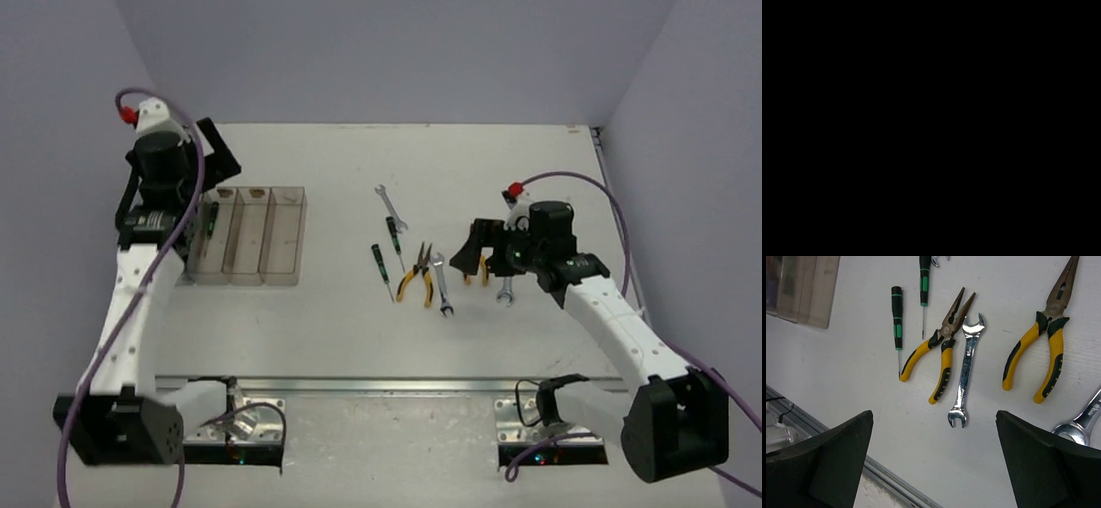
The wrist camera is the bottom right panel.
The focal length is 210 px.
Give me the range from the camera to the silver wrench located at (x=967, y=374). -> About 0.279 m
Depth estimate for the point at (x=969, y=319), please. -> About 0.276 m
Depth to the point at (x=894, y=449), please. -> About 0.354 m
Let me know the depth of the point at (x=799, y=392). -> About 0.497 m
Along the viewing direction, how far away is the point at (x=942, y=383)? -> About 0.287 m
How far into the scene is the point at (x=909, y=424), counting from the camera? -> About 0.335 m
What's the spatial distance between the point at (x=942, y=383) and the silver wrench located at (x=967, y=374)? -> About 0.037 m
